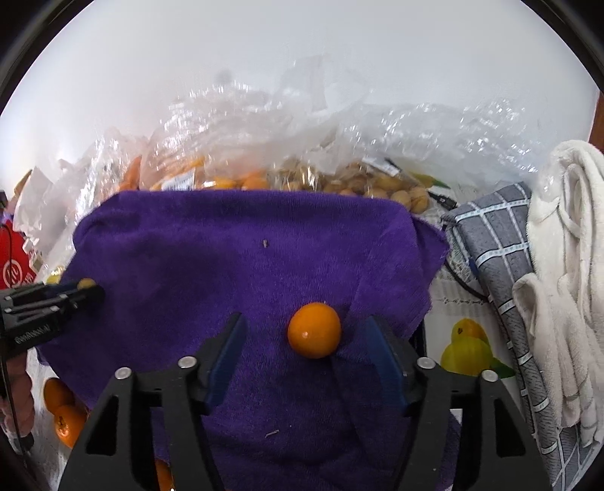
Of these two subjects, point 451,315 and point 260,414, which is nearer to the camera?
point 260,414

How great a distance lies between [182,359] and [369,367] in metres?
0.100

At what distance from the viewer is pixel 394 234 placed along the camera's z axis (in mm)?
165

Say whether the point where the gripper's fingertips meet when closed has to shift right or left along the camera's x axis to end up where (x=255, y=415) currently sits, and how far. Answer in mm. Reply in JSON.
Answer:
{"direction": "left", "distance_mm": 30}

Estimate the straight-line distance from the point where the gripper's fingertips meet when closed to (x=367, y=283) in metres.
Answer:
0.056

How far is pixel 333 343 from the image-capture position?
0.123 meters

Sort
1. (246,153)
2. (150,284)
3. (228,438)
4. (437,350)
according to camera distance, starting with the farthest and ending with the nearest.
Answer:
(246,153) > (150,284) > (437,350) > (228,438)

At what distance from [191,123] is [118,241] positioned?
0.510 ft

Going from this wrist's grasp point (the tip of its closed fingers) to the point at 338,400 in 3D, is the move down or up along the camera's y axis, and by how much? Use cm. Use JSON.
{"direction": "down", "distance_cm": 4.7}

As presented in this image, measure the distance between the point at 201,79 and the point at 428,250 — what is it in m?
0.316

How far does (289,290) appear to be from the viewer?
0.551ft

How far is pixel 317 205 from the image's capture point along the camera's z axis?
18.8cm

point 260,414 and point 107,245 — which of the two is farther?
point 107,245

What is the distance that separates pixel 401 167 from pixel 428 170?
0.098 feet

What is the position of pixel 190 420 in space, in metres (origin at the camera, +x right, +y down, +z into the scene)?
(-0.031, 0.044, 0.046)

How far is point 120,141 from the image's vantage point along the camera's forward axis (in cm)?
22.8

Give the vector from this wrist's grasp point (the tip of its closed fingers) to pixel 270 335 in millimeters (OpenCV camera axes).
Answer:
(-24, 15, 17)

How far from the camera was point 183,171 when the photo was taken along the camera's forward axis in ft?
0.747

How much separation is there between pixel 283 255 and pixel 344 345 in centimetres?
8.9

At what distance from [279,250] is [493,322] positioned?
7.70 inches

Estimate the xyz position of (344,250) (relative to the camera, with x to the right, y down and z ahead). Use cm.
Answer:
(3.1, -0.5, 18.6)

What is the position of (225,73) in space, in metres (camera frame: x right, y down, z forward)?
(-0.092, -0.211, 0.196)

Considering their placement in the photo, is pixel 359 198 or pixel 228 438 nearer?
pixel 228 438

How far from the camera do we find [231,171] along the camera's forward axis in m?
0.224

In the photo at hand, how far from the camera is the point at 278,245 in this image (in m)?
0.195

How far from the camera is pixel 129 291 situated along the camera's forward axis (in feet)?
0.550

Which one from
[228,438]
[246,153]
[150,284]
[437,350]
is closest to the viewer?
[228,438]
